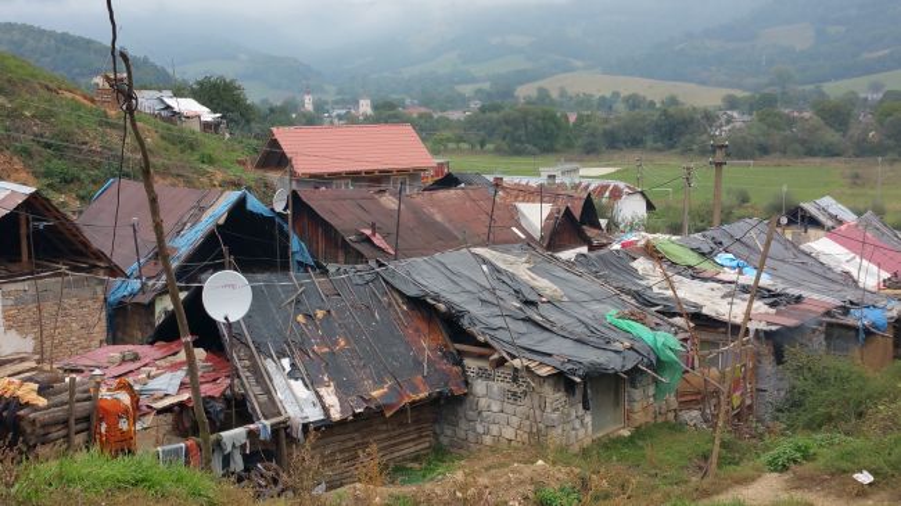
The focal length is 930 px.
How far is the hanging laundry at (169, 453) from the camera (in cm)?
1151.6
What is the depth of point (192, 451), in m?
11.83
